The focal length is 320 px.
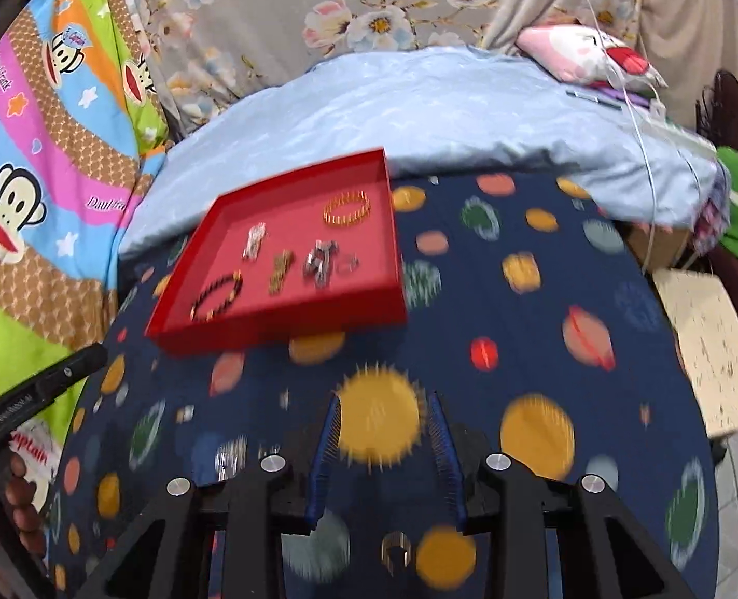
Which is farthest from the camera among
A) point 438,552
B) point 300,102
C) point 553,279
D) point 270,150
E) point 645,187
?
point 300,102

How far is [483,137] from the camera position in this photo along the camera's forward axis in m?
0.377

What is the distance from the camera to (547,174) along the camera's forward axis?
0.356 m

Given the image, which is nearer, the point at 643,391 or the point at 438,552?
the point at 438,552

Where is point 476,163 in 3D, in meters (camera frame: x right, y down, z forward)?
(0.137, -0.178, 0.374)

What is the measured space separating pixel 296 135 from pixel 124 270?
41.0 centimetres

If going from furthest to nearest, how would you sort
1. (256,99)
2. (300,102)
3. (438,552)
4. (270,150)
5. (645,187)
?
(256,99) > (300,102) > (270,150) > (645,187) > (438,552)

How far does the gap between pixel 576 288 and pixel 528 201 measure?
138 millimetres

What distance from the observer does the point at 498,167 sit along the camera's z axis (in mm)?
374

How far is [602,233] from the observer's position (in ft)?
0.869

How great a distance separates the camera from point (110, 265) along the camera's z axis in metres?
0.444

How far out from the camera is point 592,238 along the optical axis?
0.264m

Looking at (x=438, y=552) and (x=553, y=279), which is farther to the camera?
(x=553, y=279)

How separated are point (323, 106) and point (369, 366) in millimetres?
658

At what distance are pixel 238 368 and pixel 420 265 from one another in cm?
18.4

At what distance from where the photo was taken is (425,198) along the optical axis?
14.02 inches

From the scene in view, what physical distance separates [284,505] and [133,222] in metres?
0.669

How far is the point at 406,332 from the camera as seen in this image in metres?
0.240

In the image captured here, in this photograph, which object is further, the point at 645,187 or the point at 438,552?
the point at 645,187

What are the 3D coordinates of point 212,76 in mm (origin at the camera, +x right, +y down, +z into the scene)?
(-579, -829, 865)

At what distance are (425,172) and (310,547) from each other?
0.411 metres

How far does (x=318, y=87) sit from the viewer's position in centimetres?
82.9

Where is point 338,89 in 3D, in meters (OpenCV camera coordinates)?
(-0.089, -0.583, 0.750)
